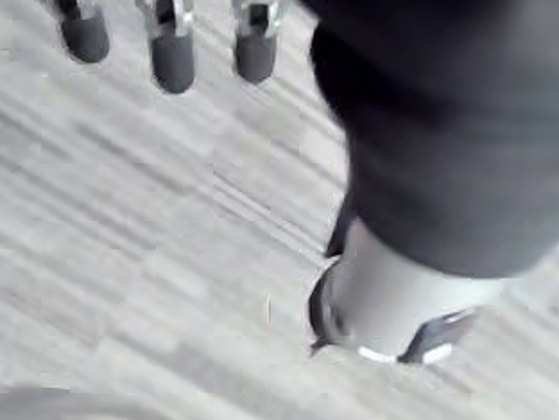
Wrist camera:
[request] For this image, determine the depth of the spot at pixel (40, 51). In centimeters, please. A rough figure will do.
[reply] It's about 53 centimeters away.
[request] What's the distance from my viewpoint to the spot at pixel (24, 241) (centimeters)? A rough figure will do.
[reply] 53 centimeters from the camera.
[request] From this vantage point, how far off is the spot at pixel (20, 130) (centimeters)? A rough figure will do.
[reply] It's 53 centimeters away.
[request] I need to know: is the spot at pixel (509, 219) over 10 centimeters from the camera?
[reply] no
